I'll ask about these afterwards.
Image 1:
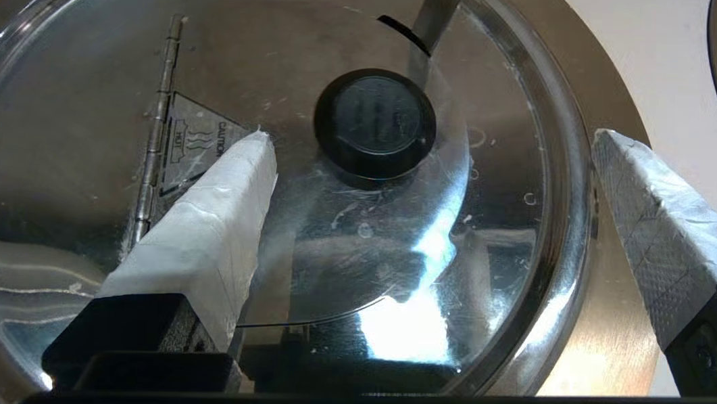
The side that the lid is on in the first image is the left.
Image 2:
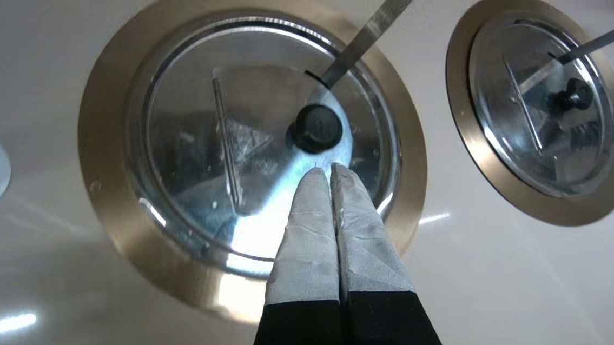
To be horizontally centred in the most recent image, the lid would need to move left.
